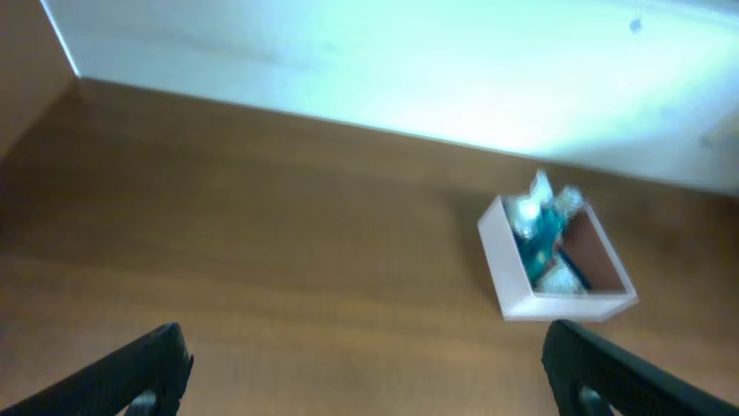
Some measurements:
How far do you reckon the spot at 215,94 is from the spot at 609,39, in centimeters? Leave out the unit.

78.7

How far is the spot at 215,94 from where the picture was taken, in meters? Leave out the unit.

0.811

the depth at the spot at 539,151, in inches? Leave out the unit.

35.7

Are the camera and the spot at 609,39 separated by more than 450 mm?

Yes.

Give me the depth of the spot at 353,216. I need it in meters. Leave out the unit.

0.699

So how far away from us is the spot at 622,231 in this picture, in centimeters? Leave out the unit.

80.7

